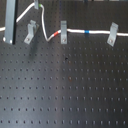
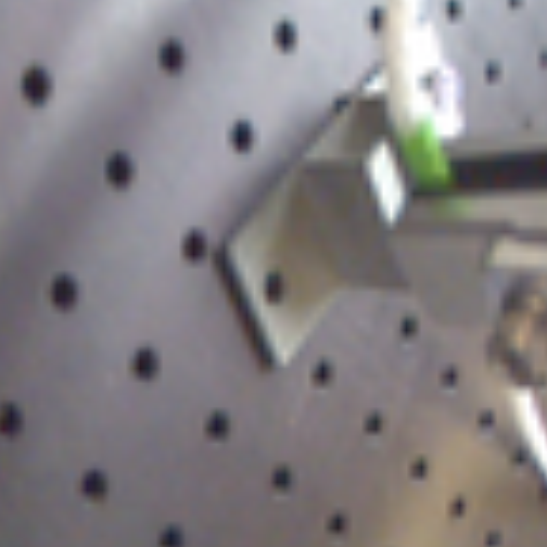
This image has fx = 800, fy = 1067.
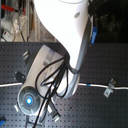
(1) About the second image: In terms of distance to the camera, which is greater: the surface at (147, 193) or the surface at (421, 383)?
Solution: surface at (421, 383)
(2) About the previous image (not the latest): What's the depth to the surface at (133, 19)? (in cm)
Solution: 17.7
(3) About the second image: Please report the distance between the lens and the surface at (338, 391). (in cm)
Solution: 22.2
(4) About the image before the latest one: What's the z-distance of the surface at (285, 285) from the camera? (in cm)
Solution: 20.4
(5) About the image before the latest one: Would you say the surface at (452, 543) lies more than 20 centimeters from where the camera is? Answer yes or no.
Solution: yes
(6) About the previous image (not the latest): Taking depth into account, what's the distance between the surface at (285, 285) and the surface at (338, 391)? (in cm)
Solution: 3.2
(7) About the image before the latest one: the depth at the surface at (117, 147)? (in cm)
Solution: 17.7
